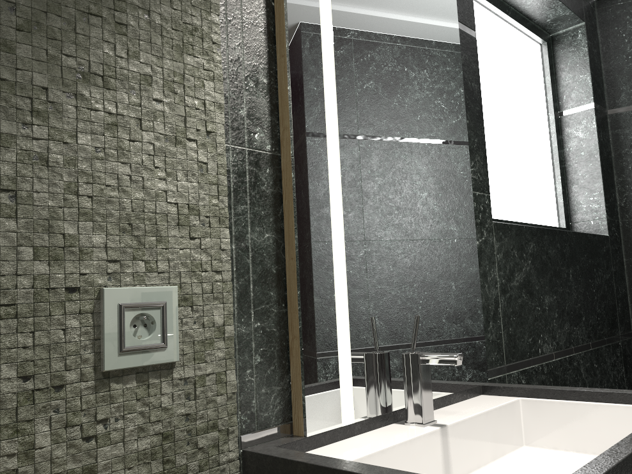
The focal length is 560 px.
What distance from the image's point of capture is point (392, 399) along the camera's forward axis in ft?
4.22

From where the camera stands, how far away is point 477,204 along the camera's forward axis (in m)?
1.72

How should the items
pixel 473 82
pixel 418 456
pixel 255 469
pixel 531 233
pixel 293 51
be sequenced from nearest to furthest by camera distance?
pixel 255 469 < pixel 418 456 < pixel 293 51 < pixel 473 82 < pixel 531 233

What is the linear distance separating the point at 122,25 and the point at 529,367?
5.07 ft

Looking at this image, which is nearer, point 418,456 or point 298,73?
point 418,456

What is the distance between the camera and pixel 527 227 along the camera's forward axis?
1927 millimetres

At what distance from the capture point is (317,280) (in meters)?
1.18

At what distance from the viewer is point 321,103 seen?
1.25 meters

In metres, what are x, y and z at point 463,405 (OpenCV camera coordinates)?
(0.38, 0.44, 1.41)

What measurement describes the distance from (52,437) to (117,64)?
598mm

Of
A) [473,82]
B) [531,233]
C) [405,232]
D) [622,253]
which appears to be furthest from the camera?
[622,253]

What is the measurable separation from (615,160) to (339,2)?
1941 millimetres

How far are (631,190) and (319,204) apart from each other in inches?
81.4

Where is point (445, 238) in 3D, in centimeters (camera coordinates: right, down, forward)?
(36, 0, 150)

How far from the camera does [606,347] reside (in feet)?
7.48

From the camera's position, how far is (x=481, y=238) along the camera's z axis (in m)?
1.71

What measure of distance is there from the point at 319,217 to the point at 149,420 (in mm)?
501

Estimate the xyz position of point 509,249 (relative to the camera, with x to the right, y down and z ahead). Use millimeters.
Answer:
(654, 43, 1822)

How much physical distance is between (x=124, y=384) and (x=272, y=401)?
295mm

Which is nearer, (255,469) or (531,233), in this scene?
(255,469)

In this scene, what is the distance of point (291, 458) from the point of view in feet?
3.17

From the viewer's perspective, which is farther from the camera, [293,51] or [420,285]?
[420,285]

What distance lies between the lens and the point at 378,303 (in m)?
1.29
